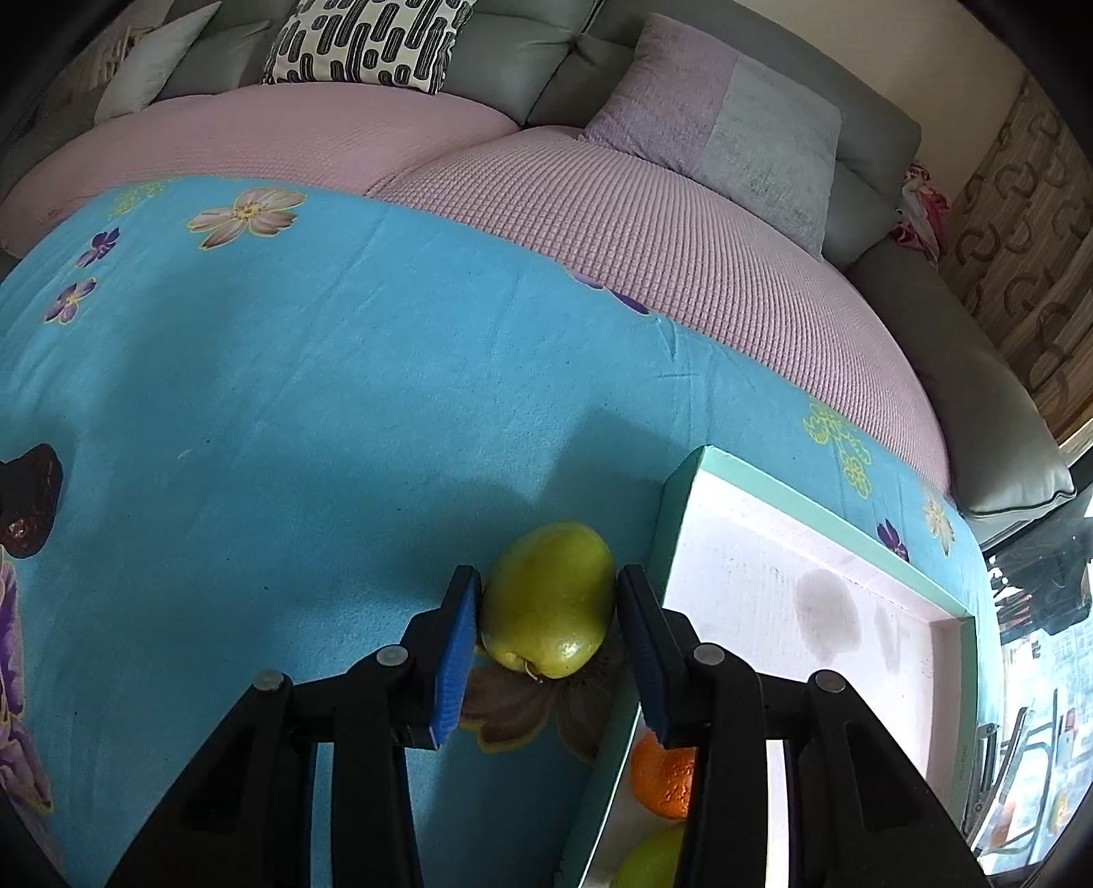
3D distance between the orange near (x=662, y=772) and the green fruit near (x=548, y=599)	6.2 centimeters.
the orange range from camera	9.2 centimeters.
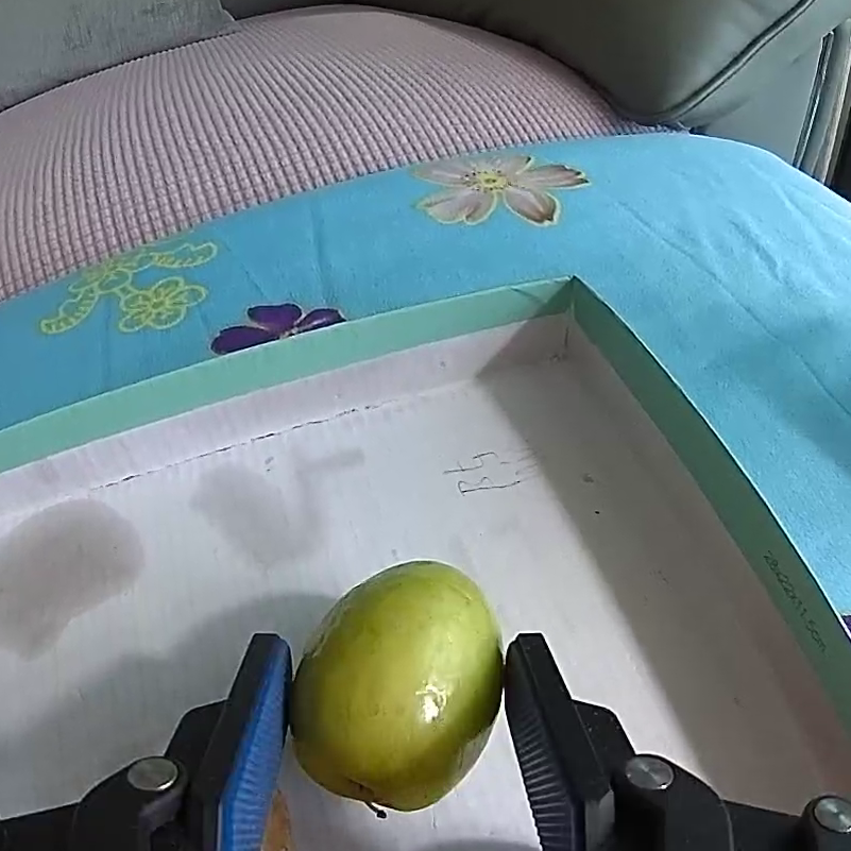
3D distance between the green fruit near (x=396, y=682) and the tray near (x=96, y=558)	11.0 centimeters.
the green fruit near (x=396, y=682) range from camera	10.4 centimeters.
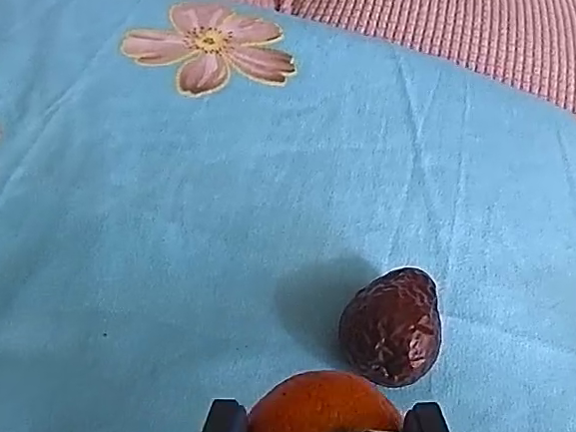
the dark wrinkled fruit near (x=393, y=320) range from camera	19.2 centimeters.
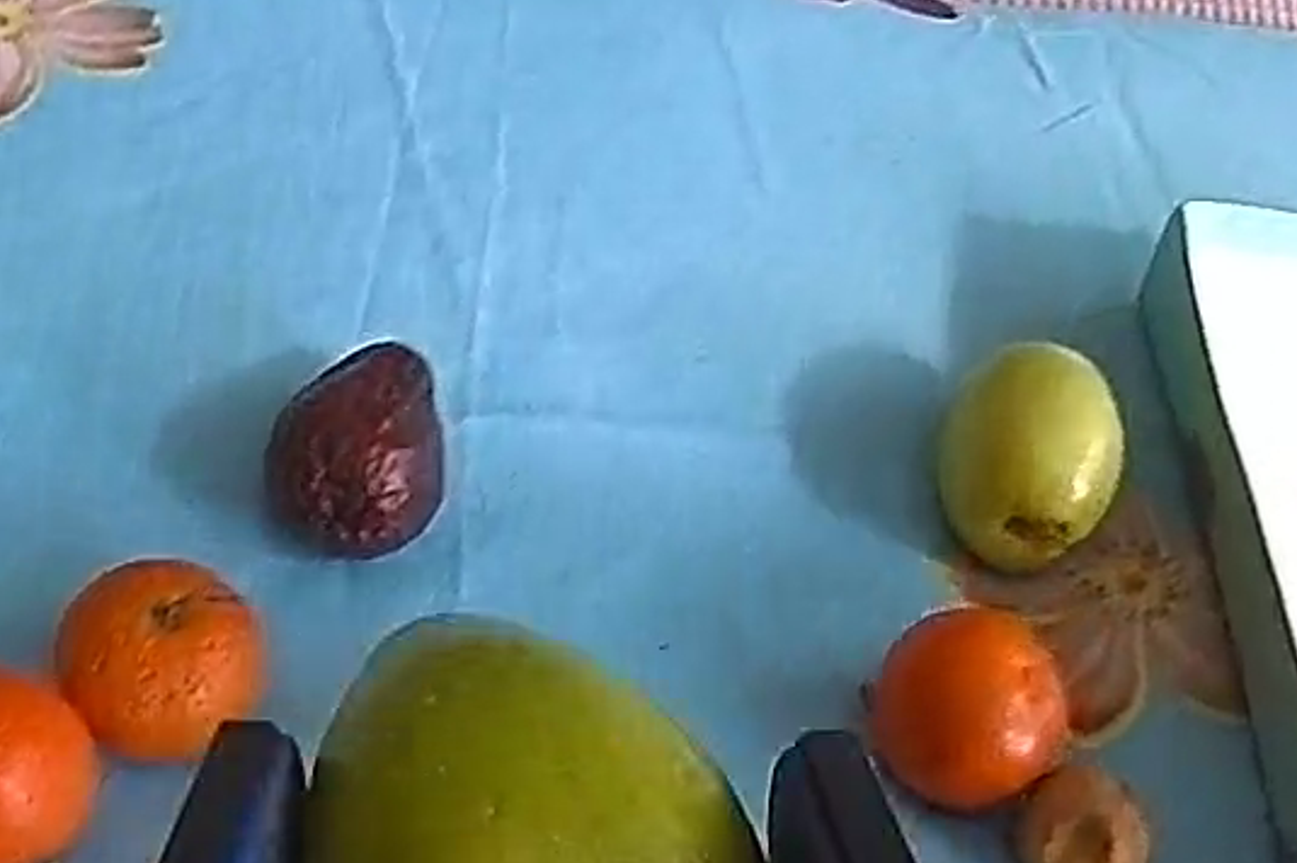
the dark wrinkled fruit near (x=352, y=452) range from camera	26.7 centimeters.
